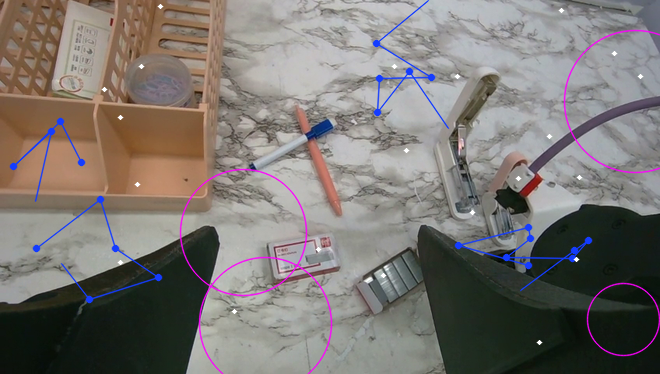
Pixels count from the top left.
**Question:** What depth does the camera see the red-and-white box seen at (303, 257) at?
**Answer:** 33.4 centimeters.

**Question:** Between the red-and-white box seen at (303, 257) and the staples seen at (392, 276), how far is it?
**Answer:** 9.8 centimeters.

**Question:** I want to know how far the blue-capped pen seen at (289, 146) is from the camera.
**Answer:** 37.7 centimeters.

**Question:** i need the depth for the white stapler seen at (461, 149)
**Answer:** 40.2 centimeters.

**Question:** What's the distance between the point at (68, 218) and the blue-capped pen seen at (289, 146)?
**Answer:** 22.3 centimeters.

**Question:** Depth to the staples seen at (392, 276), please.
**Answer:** 35.7 centimeters.

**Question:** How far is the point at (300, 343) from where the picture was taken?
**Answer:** 32.0 centimeters.

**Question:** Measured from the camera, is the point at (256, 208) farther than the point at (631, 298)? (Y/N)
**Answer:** Y.

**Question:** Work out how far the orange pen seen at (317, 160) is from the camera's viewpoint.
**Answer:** 38.2 centimeters.

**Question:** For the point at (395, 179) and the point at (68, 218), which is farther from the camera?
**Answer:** The point at (395, 179).

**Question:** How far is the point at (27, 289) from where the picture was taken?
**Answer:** 28.4 centimeters.

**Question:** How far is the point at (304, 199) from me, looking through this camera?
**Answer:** 37.2 centimeters.

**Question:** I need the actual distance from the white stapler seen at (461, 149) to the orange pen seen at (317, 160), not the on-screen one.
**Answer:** 17.2 centimeters.

